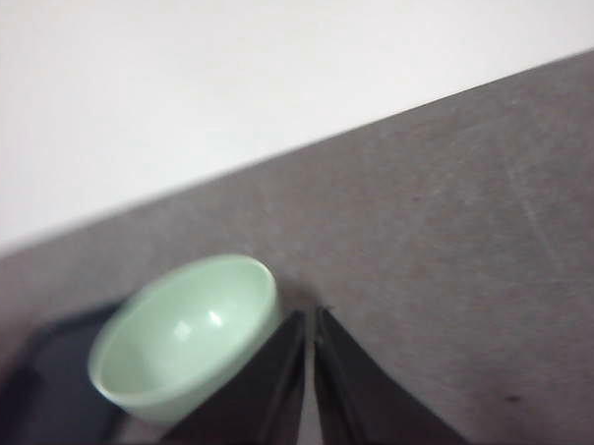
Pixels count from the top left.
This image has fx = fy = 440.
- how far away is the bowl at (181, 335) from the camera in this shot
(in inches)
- 15 inches
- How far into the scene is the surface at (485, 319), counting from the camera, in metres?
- 0.29 metres
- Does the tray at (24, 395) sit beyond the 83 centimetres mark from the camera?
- no
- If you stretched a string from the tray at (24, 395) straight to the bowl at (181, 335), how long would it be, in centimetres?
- 16 centimetres
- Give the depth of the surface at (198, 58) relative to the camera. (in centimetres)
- 66 centimetres
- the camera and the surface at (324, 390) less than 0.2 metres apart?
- yes
